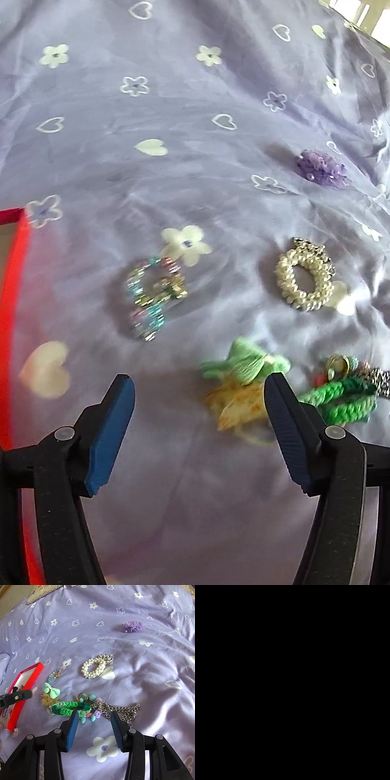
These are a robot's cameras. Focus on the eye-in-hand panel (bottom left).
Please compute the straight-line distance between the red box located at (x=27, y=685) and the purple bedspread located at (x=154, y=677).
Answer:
About 0.368 m.
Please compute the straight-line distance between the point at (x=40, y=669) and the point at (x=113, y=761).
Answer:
About 0.381 m.
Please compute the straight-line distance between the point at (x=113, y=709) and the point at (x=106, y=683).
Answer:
About 0.060 m.
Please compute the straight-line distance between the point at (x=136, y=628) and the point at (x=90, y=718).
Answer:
About 0.309 m.
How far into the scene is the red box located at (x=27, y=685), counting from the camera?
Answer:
About 0.271 m.
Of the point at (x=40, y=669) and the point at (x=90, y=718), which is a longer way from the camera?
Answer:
The point at (x=40, y=669).
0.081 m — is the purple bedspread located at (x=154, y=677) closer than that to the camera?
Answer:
Nope.
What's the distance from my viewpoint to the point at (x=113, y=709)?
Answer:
About 0.152 m.
